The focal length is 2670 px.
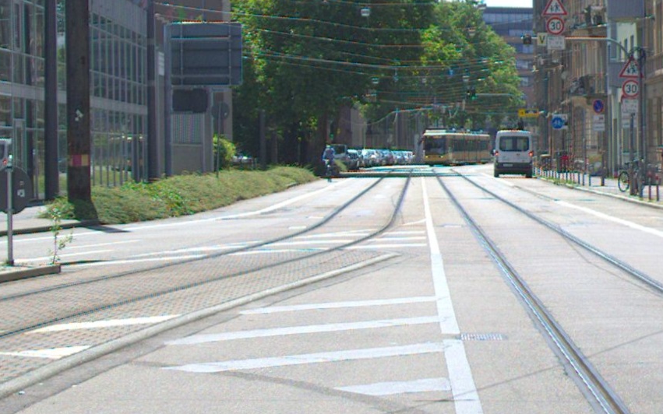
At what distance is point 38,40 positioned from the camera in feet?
233

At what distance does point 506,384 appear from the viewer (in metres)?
16.9

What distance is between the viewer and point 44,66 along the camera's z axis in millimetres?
72745

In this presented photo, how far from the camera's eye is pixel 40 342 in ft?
68.6

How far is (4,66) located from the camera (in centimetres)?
6643

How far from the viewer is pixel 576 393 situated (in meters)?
16.3

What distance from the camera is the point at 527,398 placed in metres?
16.0

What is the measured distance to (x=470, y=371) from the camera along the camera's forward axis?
17.8 meters

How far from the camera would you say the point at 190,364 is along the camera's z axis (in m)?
18.4
